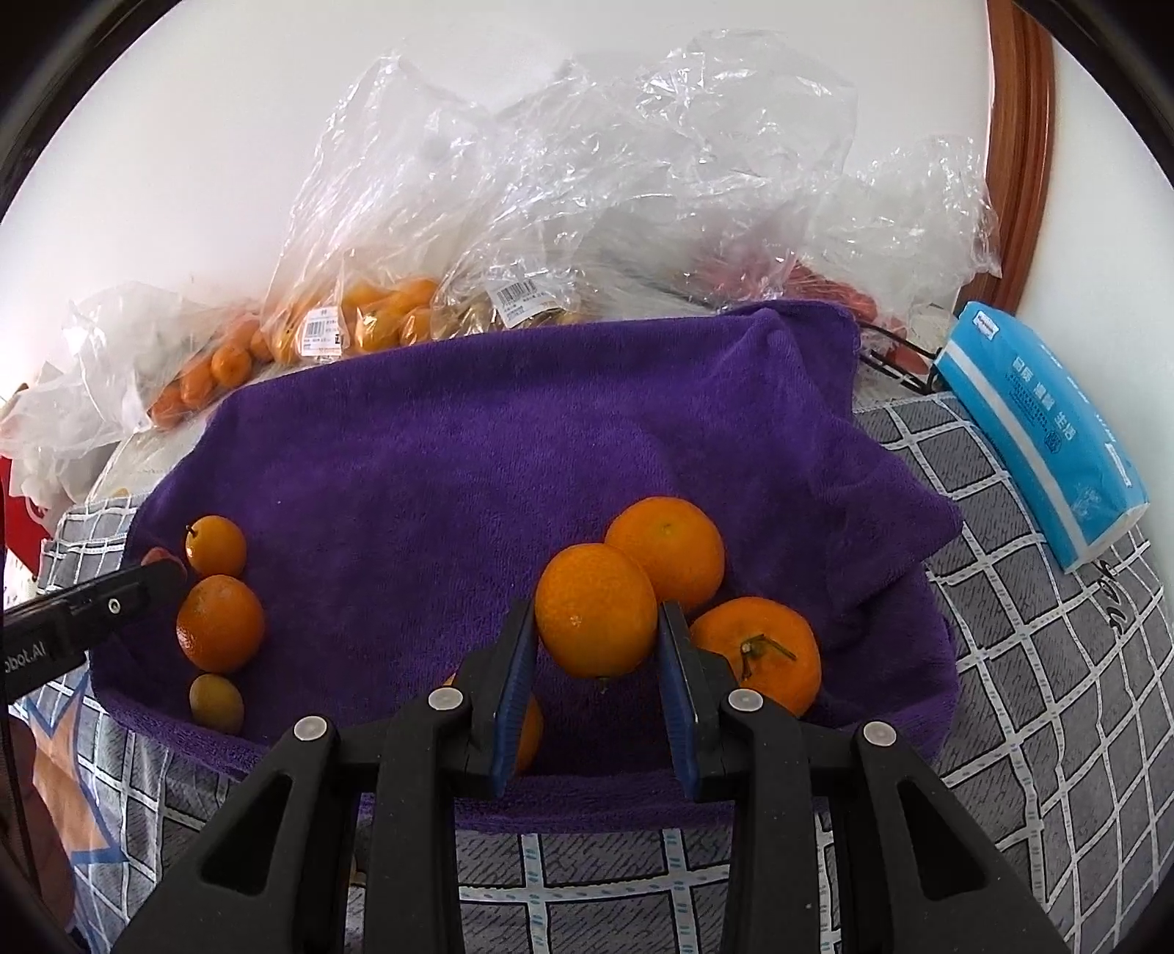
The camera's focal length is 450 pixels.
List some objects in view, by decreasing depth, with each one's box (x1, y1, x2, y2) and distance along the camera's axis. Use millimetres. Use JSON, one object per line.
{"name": "clear plastic bag", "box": [784, 138, 1000, 336], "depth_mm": 248}
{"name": "clear plastic bag", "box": [263, 56, 500, 364], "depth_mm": 236}
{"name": "clear plastic bag", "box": [437, 32, 855, 337], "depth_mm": 187}
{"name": "purple towel", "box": [92, 302, 960, 831], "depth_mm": 187}

